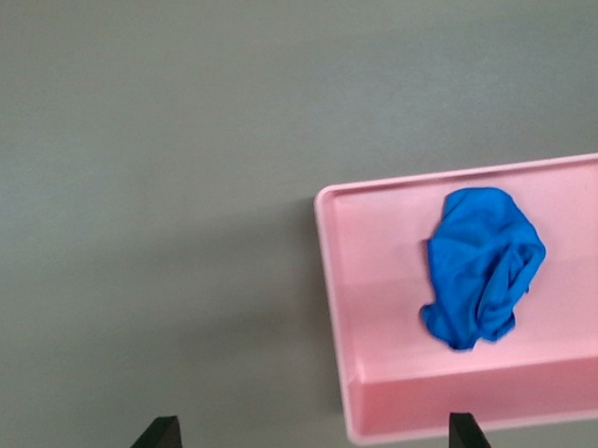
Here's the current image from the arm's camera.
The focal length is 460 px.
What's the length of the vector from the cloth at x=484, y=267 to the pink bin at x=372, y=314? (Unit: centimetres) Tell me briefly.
I get 13.1 cm.
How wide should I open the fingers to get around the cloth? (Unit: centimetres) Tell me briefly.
Looks like 10.9 cm.
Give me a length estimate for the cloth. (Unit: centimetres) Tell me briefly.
Around 16.5 cm long.
